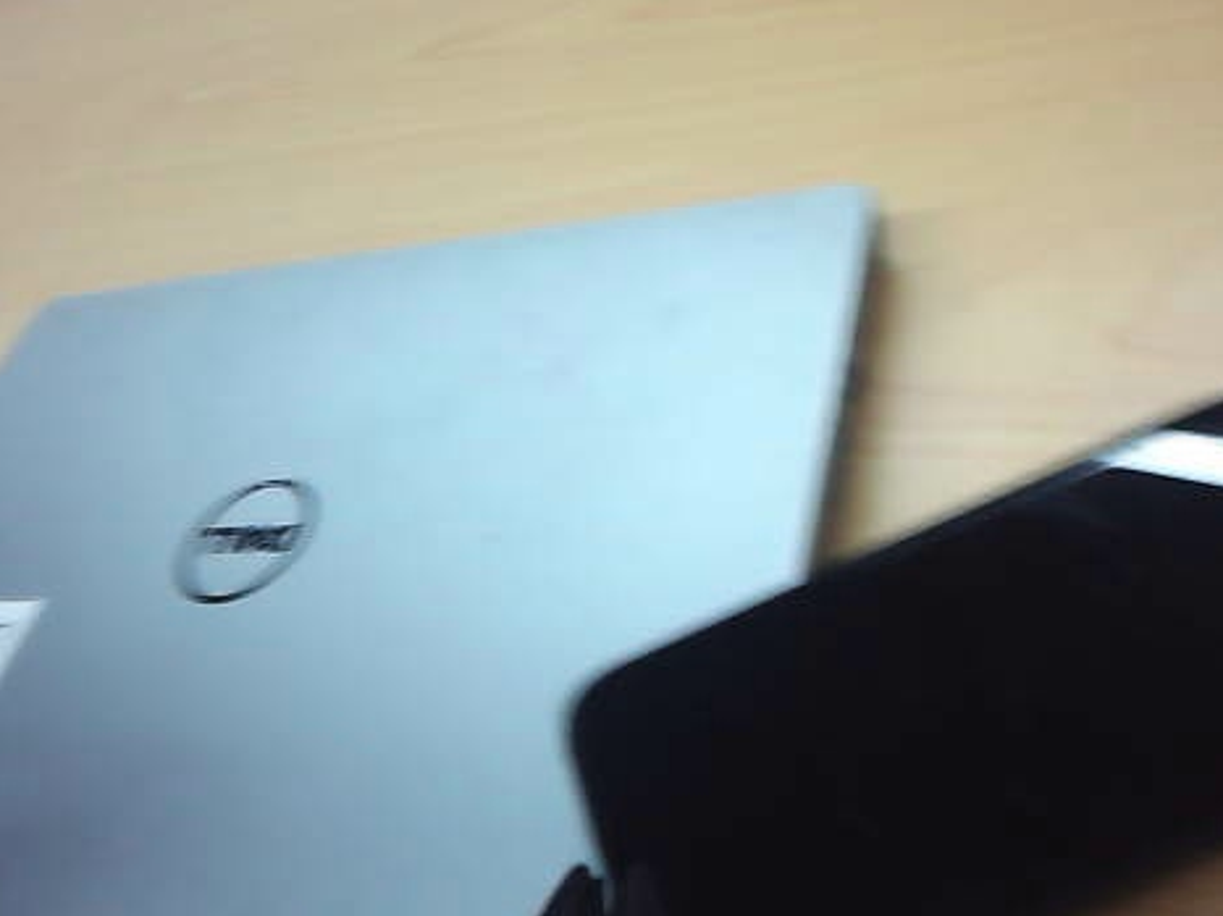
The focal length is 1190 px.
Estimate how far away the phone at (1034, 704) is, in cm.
22.4
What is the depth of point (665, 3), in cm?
48.2
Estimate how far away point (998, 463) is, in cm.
28.3
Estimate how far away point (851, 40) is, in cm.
42.0
